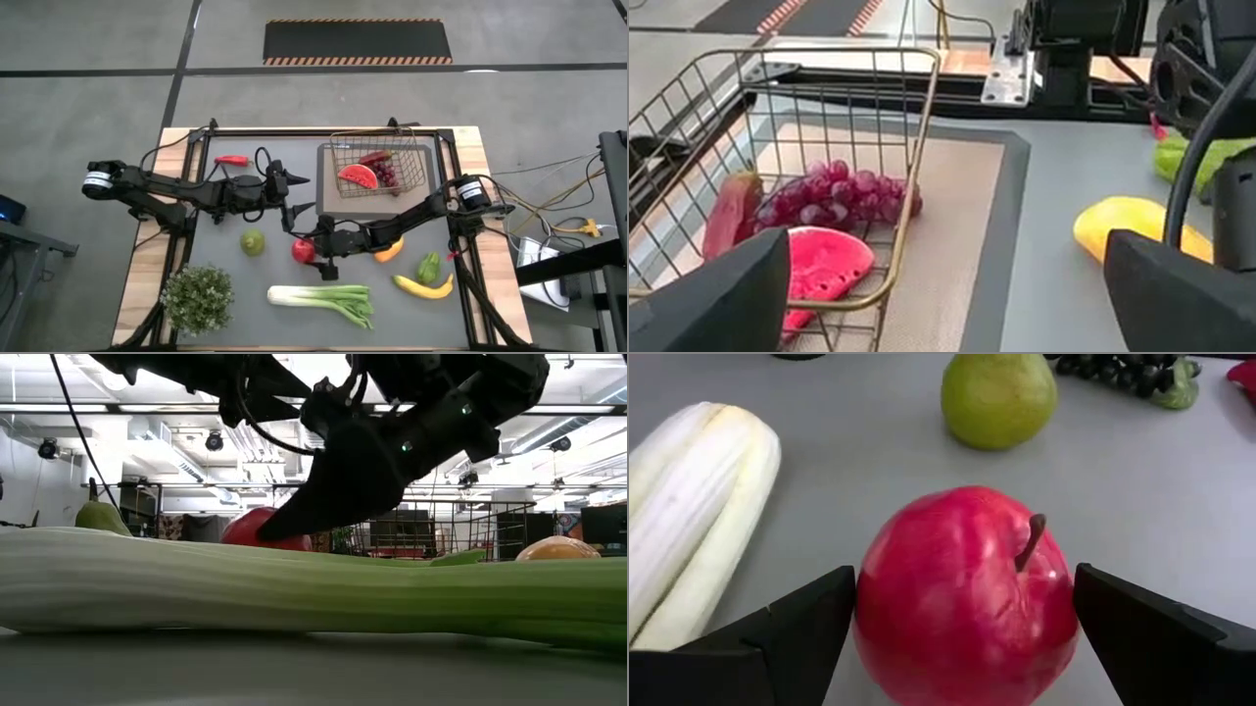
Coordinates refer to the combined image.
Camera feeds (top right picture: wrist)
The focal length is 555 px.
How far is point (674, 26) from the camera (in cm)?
323.6
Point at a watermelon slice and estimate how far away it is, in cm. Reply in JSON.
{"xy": [819, 264], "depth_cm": 40.9}
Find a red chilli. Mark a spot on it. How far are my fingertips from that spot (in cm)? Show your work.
Where the fingertips would meet: at (951, 252), depth ≈ 11.0 cm
Red chilli: at (728, 212), depth ≈ 44.1 cm
Ahead = object depth - fingertip depth = 44.1 - 11.0 = 33.1 cm
Right of the fingertips ≈ -14.7 cm
Down from the fingertips ≈ 2.7 cm
Total distance = sqrt(ahead^2 + right^2 + down^2) = sqrt(33.1^2 + (-14.7)^2 + 2.7^2) = 36.3 cm
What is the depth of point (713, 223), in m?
0.435
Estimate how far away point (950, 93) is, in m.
0.641
